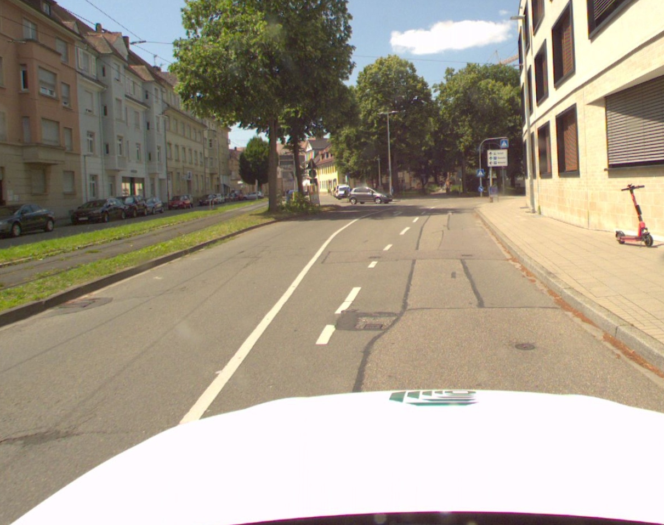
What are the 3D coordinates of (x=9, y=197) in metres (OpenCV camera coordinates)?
(-18.15, -3.94, 34.33)

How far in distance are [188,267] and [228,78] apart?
17.1 m

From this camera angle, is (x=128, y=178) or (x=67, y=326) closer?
(x=67, y=326)

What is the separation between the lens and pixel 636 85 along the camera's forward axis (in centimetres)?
1019

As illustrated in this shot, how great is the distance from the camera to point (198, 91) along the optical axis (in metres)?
27.0

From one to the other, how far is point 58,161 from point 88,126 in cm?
812

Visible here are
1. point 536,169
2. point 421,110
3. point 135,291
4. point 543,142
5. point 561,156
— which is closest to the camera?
point 135,291

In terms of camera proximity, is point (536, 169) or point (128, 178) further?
point (128, 178)

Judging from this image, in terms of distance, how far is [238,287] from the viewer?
9187mm

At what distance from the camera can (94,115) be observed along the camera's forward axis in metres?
46.3

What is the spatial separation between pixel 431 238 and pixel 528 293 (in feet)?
25.6

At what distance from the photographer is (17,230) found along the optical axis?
85.3 feet

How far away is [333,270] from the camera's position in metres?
10.3

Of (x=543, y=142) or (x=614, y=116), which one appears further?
(x=543, y=142)

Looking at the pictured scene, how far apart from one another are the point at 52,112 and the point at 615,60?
3651 cm

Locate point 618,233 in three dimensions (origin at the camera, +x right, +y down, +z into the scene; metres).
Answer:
(6.03, -0.54, 10.35)

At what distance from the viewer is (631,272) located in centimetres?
711

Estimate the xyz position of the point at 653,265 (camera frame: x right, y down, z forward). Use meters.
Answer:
(4.89, 0.09, 7.45)

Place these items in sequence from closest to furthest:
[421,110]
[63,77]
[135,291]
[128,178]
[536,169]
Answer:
1. [135,291]
2. [536,169]
3. [63,77]
4. [128,178]
5. [421,110]

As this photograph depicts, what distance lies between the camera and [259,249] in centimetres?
1472

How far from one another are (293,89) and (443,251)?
65.0 ft

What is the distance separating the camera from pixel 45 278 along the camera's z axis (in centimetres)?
1104

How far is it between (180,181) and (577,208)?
6513 cm
